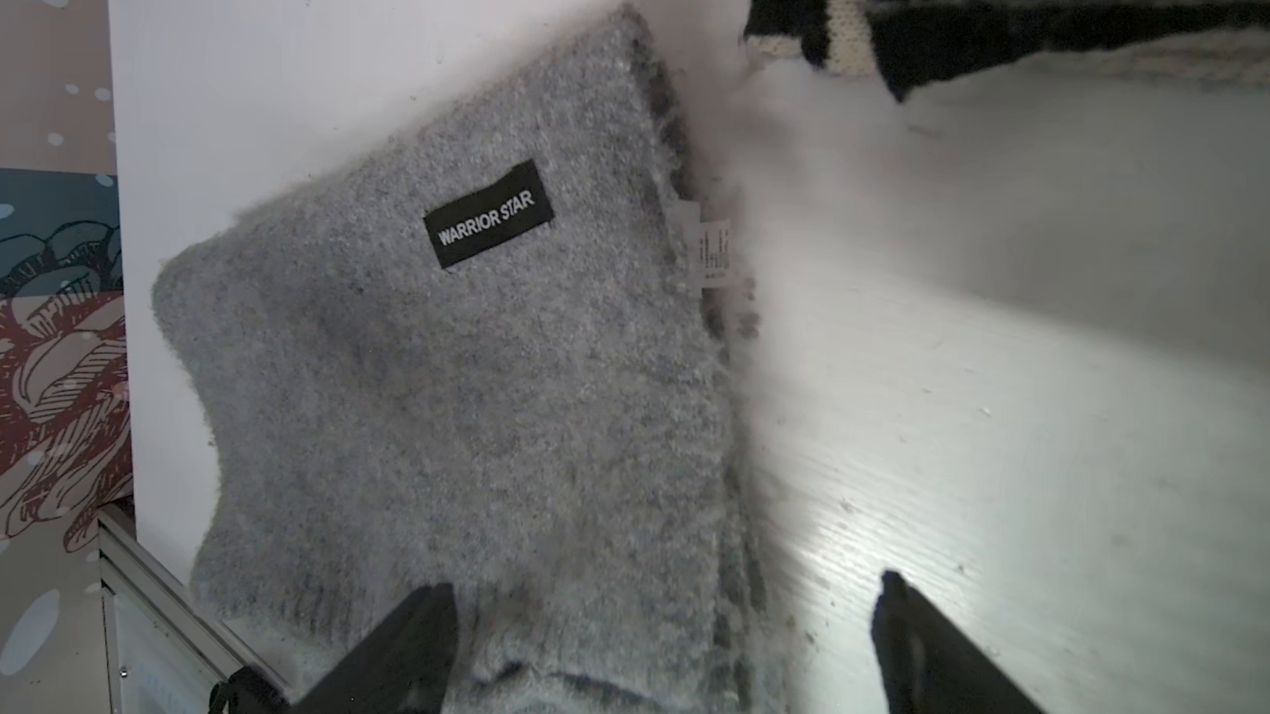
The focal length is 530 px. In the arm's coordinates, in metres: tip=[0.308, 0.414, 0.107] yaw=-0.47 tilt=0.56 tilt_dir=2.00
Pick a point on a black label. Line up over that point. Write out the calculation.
Black label: at (488, 217)
Where the gripper would land: (783, 441)
Error right in the picture ~ -0.083 m
Error up in the picture ~ 0.069 m
Picture right, in the arm's axes = (cos(yaw), sin(yaw)) = (cos(-0.47), sin(-0.47)) = (0.892, -0.453)
Picture up, in the arm's axes = (-sin(yaw), cos(yaw)) = (0.453, 0.892)
Move = error right * picture right + error up * picture up = -0.083 * (0.892, -0.453) + 0.069 * (0.453, 0.892) = (-0.043, 0.099) m
Target = tip + move = (0.308, 0.414) + (-0.043, 0.099) = (0.265, 0.513) m
Length of the move = sqrt((-0.043)**2 + 0.099**2) = 0.108 m
Lined up before the move (within 0.02 m)? 0.108 >= 0.02, so no
